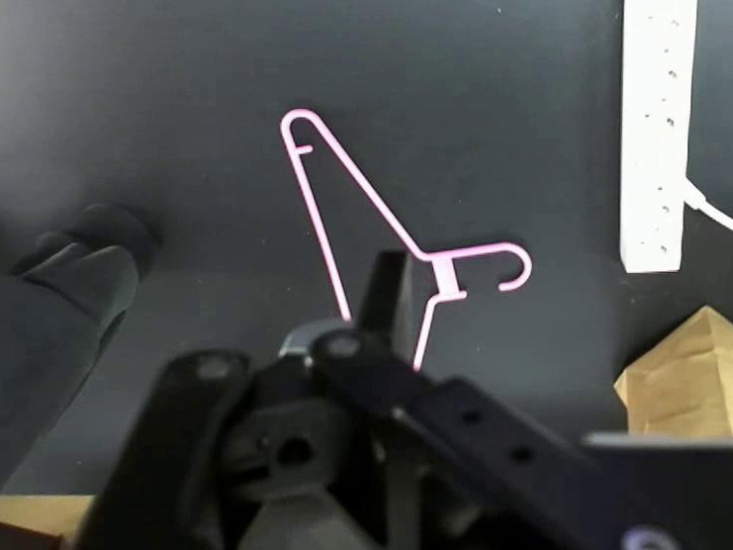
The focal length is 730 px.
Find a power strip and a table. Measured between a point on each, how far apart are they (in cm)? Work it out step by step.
Power strip: at (662, 88), depth ≈ 61.4 cm
Table: at (470, 21), depth ≈ 61.3 cm
Offset across the image ≈ 17.2 cm
Depth offset = 61.4 - 61.3 = 0.1 cm
Total distance = √(offset across the image² + depth offset²) = √(17.2² + 0.1²) = 17.2 cm
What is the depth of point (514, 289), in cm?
73.4
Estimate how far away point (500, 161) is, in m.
0.670
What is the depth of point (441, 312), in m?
0.749
